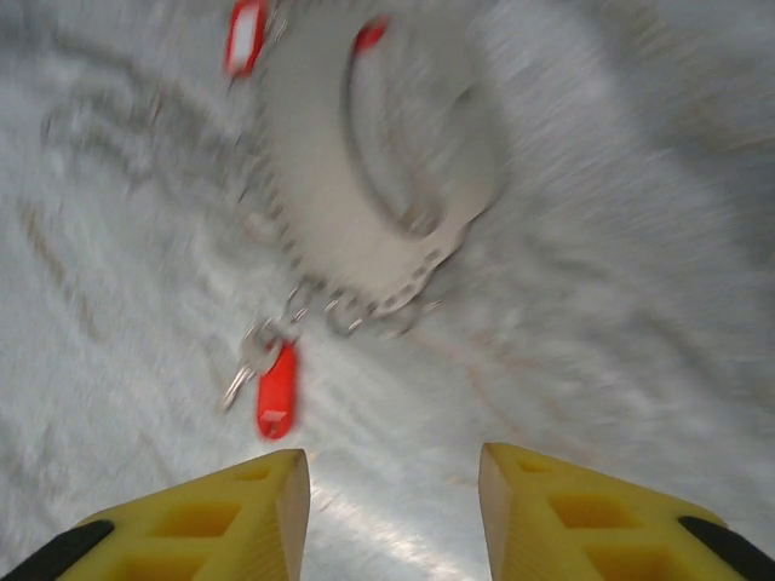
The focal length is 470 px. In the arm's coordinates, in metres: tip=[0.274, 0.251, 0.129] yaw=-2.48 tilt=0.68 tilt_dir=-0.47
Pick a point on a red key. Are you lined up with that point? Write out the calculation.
Red key: pixel (275, 406)
Going straight down, the gripper lands at: (481, 414)
Error right in the image ≈ -0.097 m
Error up in the image ≈ 0.004 m
Image right, in the arm's axes = (cos(yaw), sin(yaw)) = (cos(-2.48), sin(-2.48)) = (-0.789, -0.614)
Image up, in the arm's axes = (-sin(yaw), cos(yaw)) = (0.614, -0.789)
Move = error right * image right + error up * image up = -0.097 * (-0.789, -0.614) + 0.004 * (0.614, -0.789) = (0.079, 0.056) m
New position = tip + move = (0.274, 0.251) + (0.079, 0.056) = (0.353, 0.307) m
Length of the move = sqrt(0.079^2 + 0.056^2) = 0.097 m
Lined up (within 0.02 m)? 0.097 >= 0.02, so no
